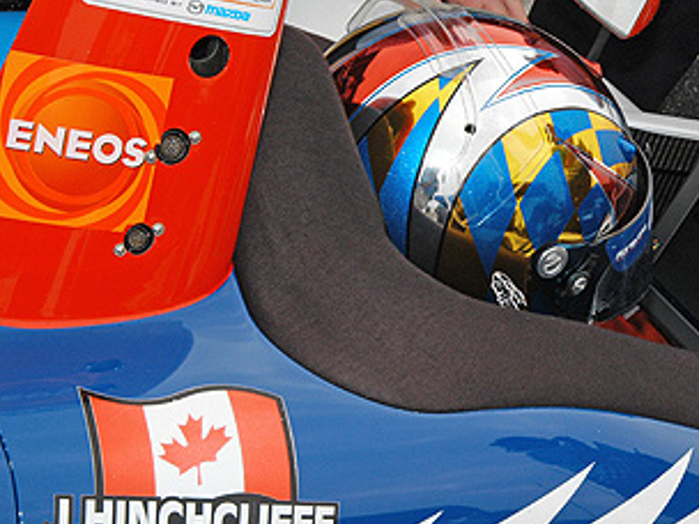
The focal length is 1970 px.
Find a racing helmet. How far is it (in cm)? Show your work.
Position in the image: (497, 159)
Edge pixels: (362, 10), (635, 302)
Apparent span = √((635 - 362)² + (302 - 10)²) = 400 px
Real span ≈ 28.9 cm
Depth = focal length · real span / apparent span = 1970 · 28.9 / 400 = 142.3 cm
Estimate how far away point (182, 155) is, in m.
1.171
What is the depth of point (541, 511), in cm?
125.9
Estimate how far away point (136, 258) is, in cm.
118.6
